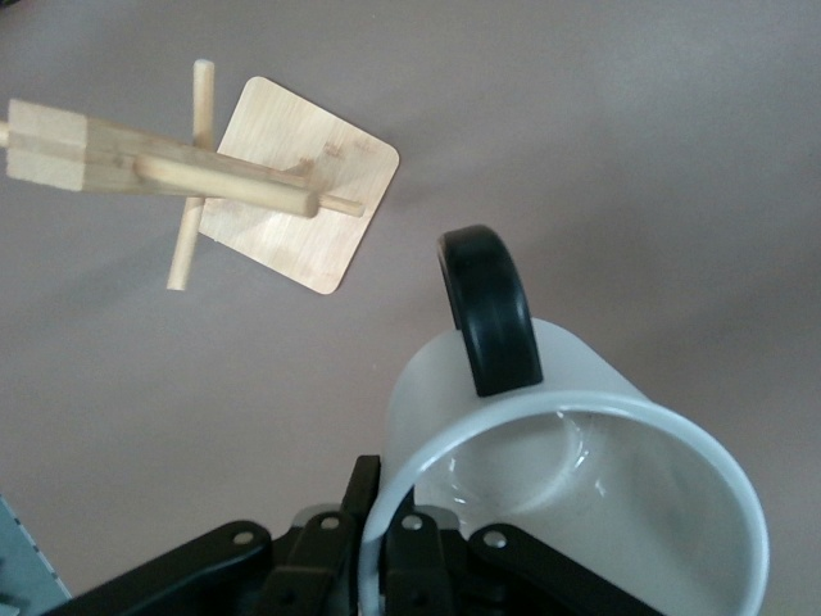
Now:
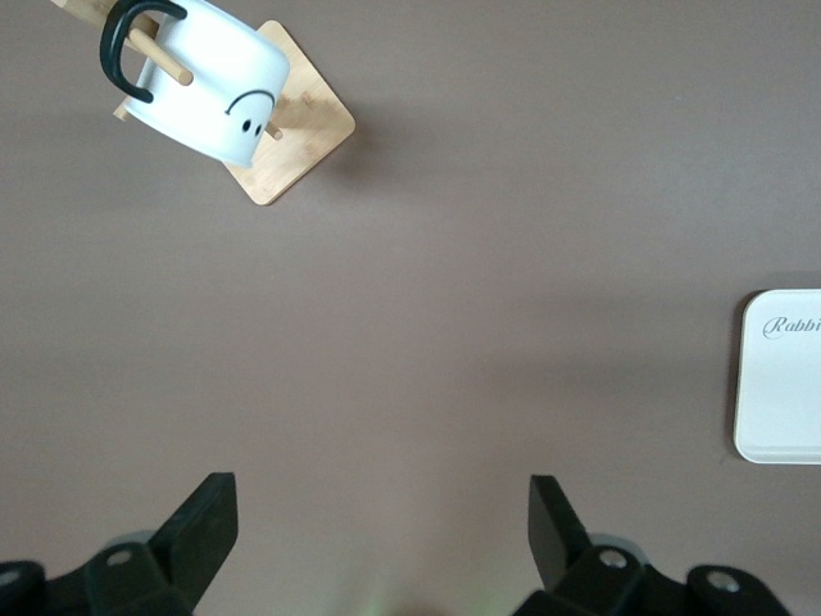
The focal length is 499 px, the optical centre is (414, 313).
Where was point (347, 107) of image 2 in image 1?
[381, 138]
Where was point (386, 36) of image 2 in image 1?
[391, 36]
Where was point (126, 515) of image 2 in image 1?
out of view
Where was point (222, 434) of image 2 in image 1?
hidden
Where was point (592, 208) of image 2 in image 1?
[708, 128]
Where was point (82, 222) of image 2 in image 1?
[138, 399]
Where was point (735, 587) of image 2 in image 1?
on the gripper
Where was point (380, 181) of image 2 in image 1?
[453, 205]
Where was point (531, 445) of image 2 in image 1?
[738, 418]
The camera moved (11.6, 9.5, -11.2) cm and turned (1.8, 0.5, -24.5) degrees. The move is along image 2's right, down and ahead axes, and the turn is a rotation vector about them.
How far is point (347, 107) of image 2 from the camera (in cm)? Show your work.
Match in image 1: (381, 138)
Lens distortion: small
With the camera's turn undone = (381, 138) rotated by (-1.8, -0.5, 24.5) degrees = (449, 156)
Parallax in x = 449 − 347 = 102 px
Pixels from centre = 449 − 414 = 35 px
Depth = (focal length × move right − pixels from centre × move ahead) / parallax = (499 × 11.6 − 35 × (-11.2)) / 102 = (5788.4 − (-392)) / 102 = 6180.4 / 102 = 60.6 cm
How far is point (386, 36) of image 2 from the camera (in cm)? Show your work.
Match in image 1: (391, 36)
Lens distortion: small
With the camera's turn undone = (391, 36) rotated by (-1.8, -0.5, 24.5) degrees = (499, 70)
Parallax in x = 499 − 386 = 113 px
Pixels from centre = 499 − 414 = 85 px
Depth = (focal length × move right − pixels from centre × move ahead) / parallax = (499 × 11.6 − 85 × (-11.2)) / 113 = (5788.4 − (-952)) / 113 = 6740.4 / 113 = 59.6 cm
